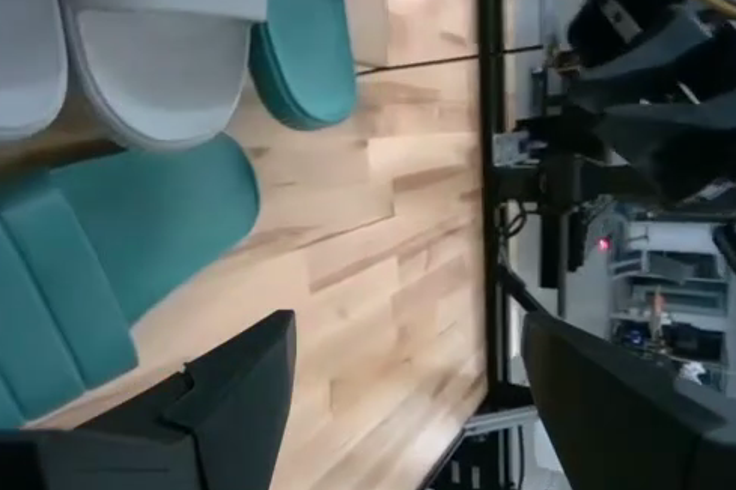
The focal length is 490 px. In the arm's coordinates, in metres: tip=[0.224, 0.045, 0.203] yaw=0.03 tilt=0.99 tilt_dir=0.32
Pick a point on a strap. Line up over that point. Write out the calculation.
Strap: pixel (11, 296)
Going straight down, the gripper lands at: (65, 268)
Offset right in the picture ≈ -0.017 m
Offset up in the picture ≈ -0.009 m
Picture right, in the arm's axes = (cos(yaw), sin(yaw)) = (cos(0.03), sin(0.03)) = (1.000, 0.030)
Picture up, in the arm's axes = (-sin(yaw), cos(yaw)) = (-0.030, 1.000)
Move = offset right * picture right + offset up * picture up = -0.017 * (1.000, 0.030) + (-0.009) * (-0.030, 1.000) = (-0.017, -0.010) m
New position = tip + move = (0.224, 0.045) + (-0.017, -0.010) = (0.207, 0.035) m
Length of the move = sqrt((-0.017)^2 + (-0.010)^2) = 0.01972 m
Lined up before the move (within 0.02 m)? 0.01972 < 0.02, so yes
